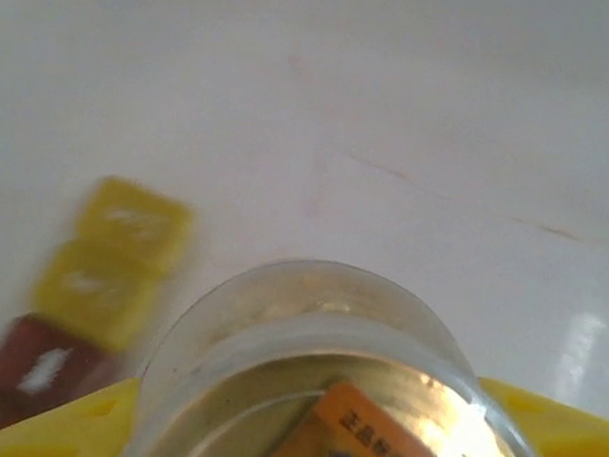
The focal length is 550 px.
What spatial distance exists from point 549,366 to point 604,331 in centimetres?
2.9

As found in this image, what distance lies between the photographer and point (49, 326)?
190mm

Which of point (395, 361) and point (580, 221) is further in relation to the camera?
point (580, 221)

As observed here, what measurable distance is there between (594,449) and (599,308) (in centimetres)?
18.1

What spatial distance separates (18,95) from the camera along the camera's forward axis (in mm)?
247

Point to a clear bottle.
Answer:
(331, 379)

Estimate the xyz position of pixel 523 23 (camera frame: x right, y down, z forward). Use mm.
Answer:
(114, -107, 283)

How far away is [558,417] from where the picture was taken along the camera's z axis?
78 mm

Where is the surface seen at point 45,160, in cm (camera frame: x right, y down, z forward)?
(-11.3, -3.0, 23.7)

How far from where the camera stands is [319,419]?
64 millimetres

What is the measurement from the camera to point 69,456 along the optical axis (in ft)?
0.23

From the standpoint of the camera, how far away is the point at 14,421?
0.588 ft

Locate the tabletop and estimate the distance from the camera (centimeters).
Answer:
(414, 84), 26.4 centimeters

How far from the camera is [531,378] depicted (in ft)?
0.72

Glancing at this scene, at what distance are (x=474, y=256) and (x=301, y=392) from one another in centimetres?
18.5

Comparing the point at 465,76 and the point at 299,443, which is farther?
the point at 465,76

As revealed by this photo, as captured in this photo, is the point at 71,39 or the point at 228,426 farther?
the point at 71,39

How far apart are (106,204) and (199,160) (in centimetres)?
5.0

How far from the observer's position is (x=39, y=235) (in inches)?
8.87
